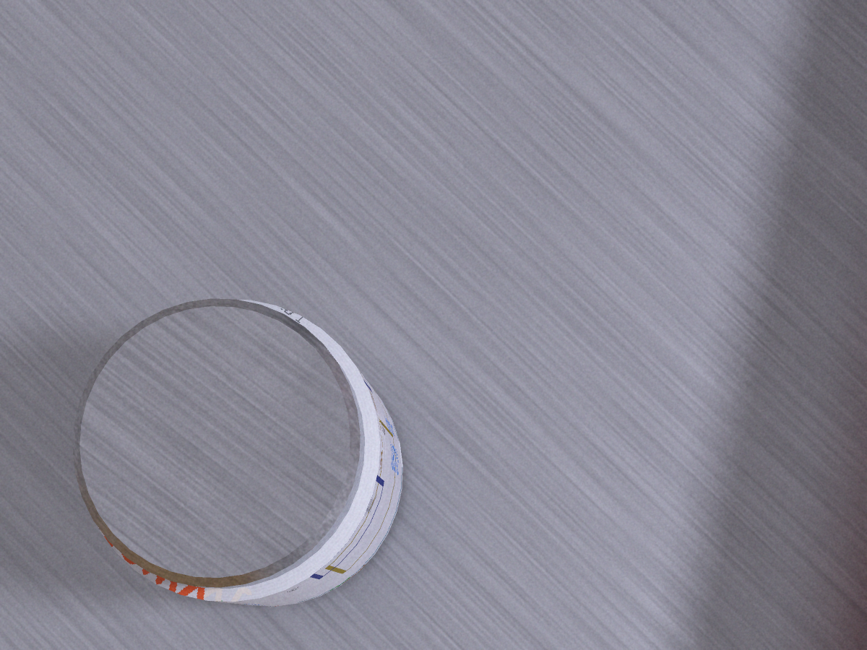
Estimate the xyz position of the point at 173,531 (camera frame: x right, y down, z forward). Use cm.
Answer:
(-5.6, 4.4, 46.0)

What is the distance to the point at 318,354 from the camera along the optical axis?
18.25 inches

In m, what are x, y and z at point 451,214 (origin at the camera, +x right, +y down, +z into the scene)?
(0.005, -0.029, 0.565)

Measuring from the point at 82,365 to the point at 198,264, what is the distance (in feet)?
0.132

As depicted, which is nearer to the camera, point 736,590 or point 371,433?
point 371,433

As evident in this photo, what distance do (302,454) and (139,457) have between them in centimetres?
3.5

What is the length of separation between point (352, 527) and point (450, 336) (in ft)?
0.314

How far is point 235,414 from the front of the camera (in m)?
0.463

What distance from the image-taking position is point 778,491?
1.803 ft

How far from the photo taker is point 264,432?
0.462 metres

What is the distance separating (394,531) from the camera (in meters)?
0.554

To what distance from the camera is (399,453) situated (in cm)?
54.5

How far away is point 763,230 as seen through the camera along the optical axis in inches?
22.03

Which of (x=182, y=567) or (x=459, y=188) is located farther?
(x=459, y=188)

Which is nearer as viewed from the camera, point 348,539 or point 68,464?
point 348,539

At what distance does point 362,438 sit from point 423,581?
95 mm

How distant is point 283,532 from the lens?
0.459 metres
